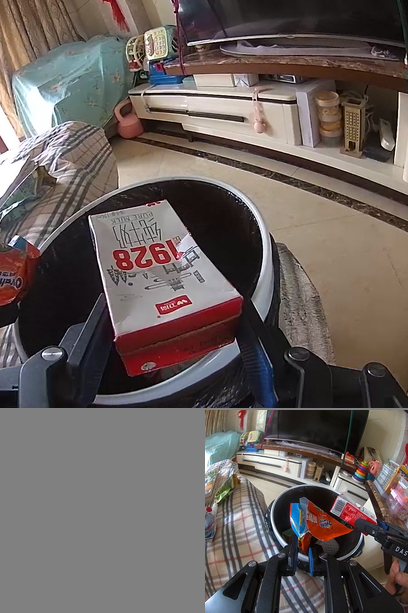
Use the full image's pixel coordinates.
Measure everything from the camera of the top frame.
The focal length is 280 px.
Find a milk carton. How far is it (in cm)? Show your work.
Location: (163, 280)
Opposite edges: (106, 297), (220, 272)
Size in pixels = √((220 − 106)² + (297 − 272)²) = 117 px
Real size ≈ 4.6 cm
Depth = focal length × real size / size in pixels = 280 × 4.6 / 117 = 11.0 cm
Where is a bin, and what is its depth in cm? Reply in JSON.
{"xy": [264, 244], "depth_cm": 16.0}
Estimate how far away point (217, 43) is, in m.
1.20
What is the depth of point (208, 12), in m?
1.04
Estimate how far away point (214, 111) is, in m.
1.18
